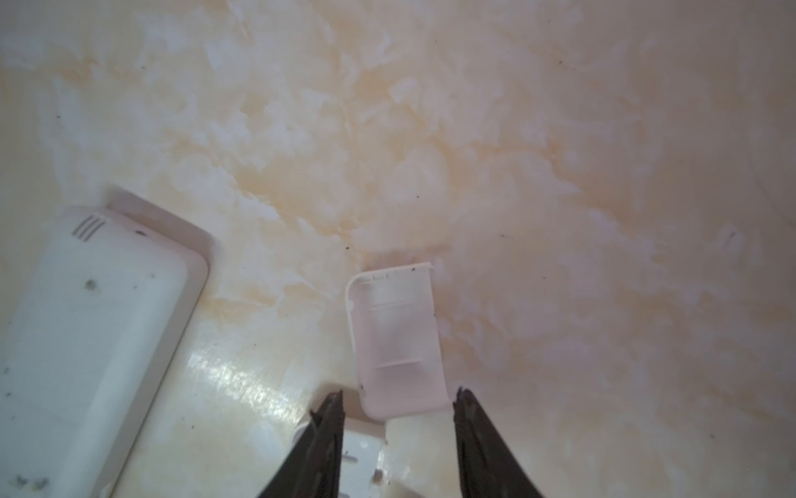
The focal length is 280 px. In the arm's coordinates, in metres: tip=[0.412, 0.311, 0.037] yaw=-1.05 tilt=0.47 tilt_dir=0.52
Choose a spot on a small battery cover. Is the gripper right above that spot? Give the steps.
Small battery cover: pixel (396, 340)
Where the gripper would land: (392, 374)
Error right in the picture ≈ 0.002 m
Error up in the picture ≈ 0.014 m
Picture right, in the arm's axes = (cos(yaw), sin(yaw)) = (cos(-1.05), sin(-1.05)) = (0.498, -0.867)
Picture up, in the arm's axes = (-sin(yaw), cos(yaw)) = (0.867, 0.498)
Move = error right · picture right + error up · picture up = 0.002 · (0.498, -0.867) + 0.014 · (0.867, 0.498) = (0.013, 0.005) m
Goal = tip + move = (0.412, 0.311) + (0.013, 0.005) = (0.425, 0.316) m
Length of the move = √(0.013² + 0.005²) = 0.014 m
Lined up (within 0.02 m)? 0.014 < 0.02, so yes
